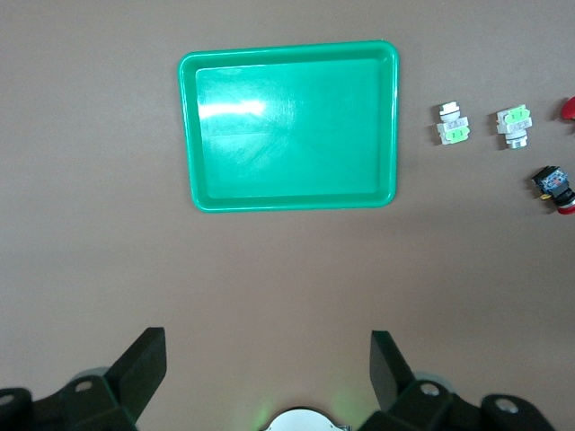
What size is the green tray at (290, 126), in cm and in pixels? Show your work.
Actual size ≈ 33.5 cm
Edge pixels: (185, 135), (396, 122)
Size in pixels = sqrt((396 - 185)^2 + (135 - 122)^2) = 211 px
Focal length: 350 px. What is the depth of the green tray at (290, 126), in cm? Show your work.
Depth = focal length * actual size / size in pixels = 350 * 33.5 / 211 = 55.6 cm
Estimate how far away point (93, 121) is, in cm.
58.2
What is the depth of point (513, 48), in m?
0.53
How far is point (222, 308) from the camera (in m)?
0.66
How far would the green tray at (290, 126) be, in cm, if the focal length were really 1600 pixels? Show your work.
Depth = focal length * actual size / size in pixels = 1600 * 33.5 / 211 = 254.0 cm
